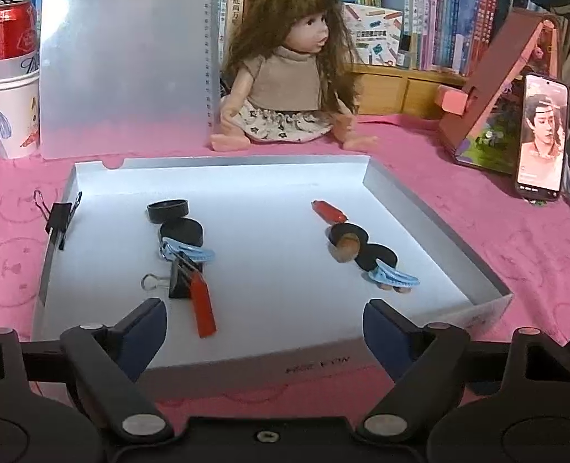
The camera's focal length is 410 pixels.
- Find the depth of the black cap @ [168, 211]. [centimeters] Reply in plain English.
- In camera coordinates, the black cap @ [168, 211] has a depth of 32.4 centimeters.
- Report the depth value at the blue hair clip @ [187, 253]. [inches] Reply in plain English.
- The distance from the camera to the blue hair clip @ [187, 253] is 11.4 inches.
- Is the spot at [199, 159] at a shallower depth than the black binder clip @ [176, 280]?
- No.
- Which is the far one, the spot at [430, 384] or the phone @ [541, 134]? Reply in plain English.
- In terms of distance to the camera, between the spot at [430, 384] and the phone @ [541, 134] the larger belongs to the phone @ [541, 134].
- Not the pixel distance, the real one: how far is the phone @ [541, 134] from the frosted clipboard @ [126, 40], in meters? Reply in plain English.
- Going straight from the phone @ [541, 134] to the frosted clipboard @ [126, 40] covers 0.547 meters.
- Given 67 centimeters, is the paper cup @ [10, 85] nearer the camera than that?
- Yes.
